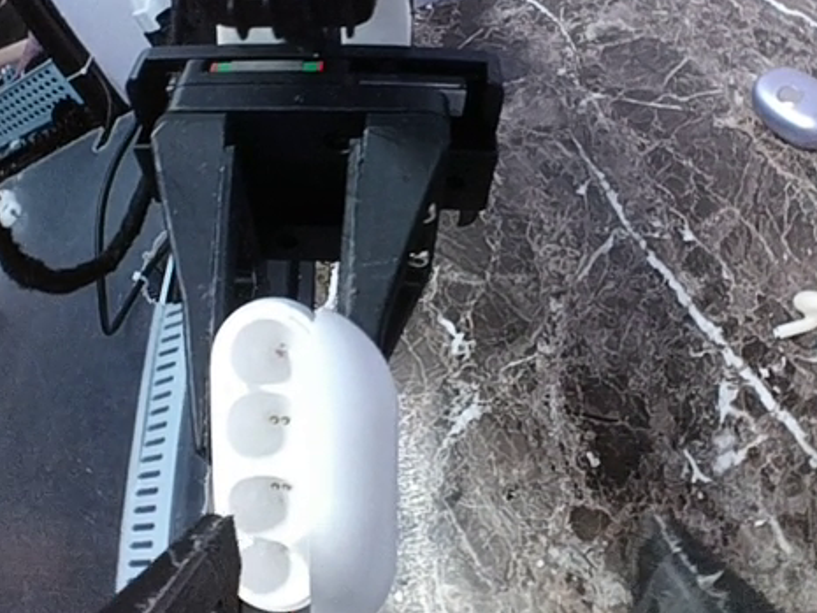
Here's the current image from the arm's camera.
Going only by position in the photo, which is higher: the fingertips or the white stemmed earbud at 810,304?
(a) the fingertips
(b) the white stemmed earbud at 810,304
b
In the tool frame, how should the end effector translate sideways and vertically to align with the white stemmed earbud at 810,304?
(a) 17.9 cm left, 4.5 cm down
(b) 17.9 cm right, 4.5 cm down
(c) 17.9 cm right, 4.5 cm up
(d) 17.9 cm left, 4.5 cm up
b
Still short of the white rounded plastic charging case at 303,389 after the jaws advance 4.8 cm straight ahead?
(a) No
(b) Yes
a
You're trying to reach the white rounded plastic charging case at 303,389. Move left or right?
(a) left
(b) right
a
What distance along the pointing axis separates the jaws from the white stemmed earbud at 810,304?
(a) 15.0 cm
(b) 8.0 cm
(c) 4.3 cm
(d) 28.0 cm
a
